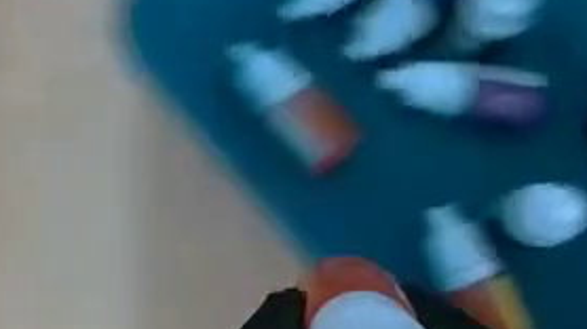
Input: As the camera sees it, on which side, left or right, is the small bottle near x=311, y=125 free to be touched without a sideways swipe also catching the tiny white-capped bottle near x=545, y=211?
Output: left
Input: If a cover slid in from the right edge of the image, would the tiny white-capped bottle near x=545, y=211 be hidden before or after the small bottle near x=311, y=125?
Output: before
Input: If you convert top-origin pixel y to y-up coordinates using y' = height - y, which has the larger y', the small bottle near x=311, y=125 or the tiny white-capped bottle near x=545, y=211?
Output: the small bottle
